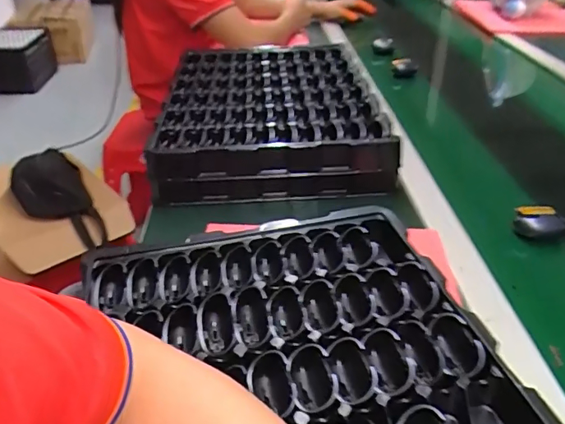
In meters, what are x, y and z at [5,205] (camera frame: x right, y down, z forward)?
(-0.555, -0.012, 0.983)

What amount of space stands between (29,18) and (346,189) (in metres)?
1.79

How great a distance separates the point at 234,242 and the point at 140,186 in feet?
3.12

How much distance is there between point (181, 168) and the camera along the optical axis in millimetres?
611

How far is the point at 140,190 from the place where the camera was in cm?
140.4

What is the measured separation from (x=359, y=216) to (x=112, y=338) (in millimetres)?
319

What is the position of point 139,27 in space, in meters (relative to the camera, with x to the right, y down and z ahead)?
(-0.272, -0.350, 0.931)

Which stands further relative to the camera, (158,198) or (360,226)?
(158,198)

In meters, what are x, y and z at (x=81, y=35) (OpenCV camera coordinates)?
(-0.794, -0.696, 1.937)

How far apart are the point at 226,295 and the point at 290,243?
0.11m

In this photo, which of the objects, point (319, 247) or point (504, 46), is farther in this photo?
point (504, 46)

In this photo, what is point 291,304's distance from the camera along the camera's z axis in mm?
454

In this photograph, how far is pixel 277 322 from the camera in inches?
18.03

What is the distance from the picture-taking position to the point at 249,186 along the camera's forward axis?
629mm

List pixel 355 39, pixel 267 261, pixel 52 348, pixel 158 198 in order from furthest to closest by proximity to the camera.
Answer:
1. pixel 355 39
2. pixel 158 198
3. pixel 267 261
4. pixel 52 348

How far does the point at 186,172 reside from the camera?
24.11 inches

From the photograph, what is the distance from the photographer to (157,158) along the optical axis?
2.002 feet

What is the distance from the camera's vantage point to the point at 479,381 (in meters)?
0.38

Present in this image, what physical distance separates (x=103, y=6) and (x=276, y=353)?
1.93 meters

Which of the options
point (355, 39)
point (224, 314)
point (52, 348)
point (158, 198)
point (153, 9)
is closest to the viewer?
point (52, 348)

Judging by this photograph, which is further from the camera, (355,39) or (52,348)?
(355,39)

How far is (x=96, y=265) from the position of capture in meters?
0.48

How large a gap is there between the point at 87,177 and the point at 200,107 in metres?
0.44
